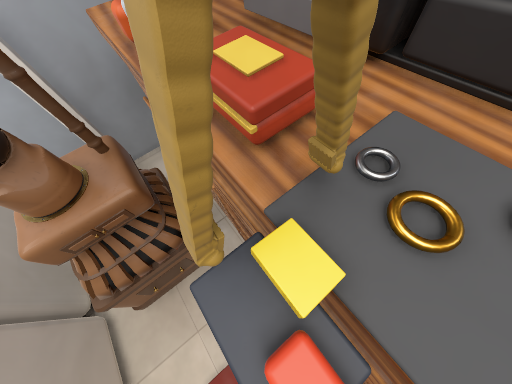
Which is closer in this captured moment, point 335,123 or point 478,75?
point 335,123

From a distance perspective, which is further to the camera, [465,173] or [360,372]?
[465,173]

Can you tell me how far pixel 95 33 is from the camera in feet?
3.37

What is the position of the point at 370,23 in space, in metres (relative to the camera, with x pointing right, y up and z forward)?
(0.056, 0.082, 0.093)

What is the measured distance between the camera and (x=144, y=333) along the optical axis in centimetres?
101.1

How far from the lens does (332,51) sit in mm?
106

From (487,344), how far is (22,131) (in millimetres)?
1877

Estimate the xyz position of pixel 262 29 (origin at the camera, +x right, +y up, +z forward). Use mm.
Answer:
(18, 442, 519)

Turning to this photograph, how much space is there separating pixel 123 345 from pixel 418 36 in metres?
1.59

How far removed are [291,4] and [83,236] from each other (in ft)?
2.73

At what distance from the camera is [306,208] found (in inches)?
9.55

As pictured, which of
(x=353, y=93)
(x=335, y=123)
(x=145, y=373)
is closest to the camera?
(x=353, y=93)

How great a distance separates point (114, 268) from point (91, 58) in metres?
1.17

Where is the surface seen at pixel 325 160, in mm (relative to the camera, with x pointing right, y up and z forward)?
(73, 33, 201)

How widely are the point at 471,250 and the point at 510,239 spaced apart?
44 mm

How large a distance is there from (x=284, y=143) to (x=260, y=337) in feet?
0.84

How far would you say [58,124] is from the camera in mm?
1181

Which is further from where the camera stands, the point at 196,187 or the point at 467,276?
the point at 467,276

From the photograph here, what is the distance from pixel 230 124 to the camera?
1.133ft

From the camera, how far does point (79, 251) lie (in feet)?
2.05

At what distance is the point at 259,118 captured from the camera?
10.35 inches

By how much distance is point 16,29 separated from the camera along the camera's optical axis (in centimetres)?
87.2

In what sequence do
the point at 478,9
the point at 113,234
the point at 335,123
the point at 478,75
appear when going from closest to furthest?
1. the point at 335,123
2. the point at 478,9
3. the point at 478,75
4. the point at 113,234
